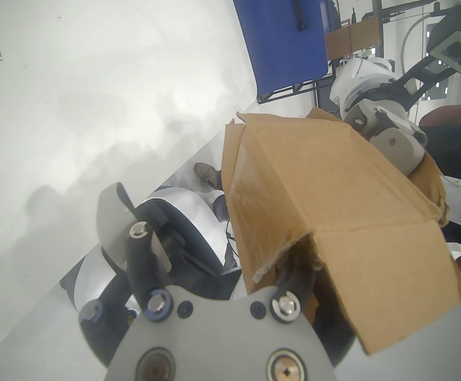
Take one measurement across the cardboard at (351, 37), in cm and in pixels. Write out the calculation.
Real span ≈ 8.2 cm
Opposite edges: (348, 25), (356, 51)
Span in pixels = √((356 − 348)² + (51 − 25)²) = 27 px
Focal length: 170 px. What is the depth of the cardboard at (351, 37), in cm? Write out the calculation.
Depth = focal length × real span / span in pixels = 170 × 8.2 / 27 = 51.6 cm
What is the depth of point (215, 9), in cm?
36.5
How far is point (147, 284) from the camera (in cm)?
6.6
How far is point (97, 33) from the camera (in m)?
0.196
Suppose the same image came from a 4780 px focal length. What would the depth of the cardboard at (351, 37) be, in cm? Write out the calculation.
Depth = focal length × real span / span in pixels = 4780 × 8.2 / 27 = 1451.7 cm
